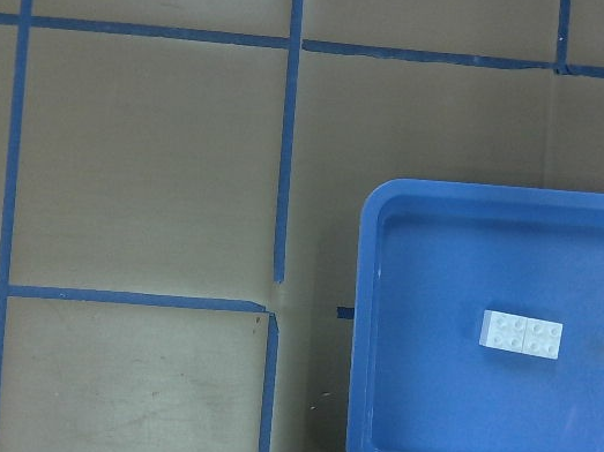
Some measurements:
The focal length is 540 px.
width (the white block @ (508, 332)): 0.030 meters
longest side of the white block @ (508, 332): 0.069 meters
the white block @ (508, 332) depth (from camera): 0.471 meters
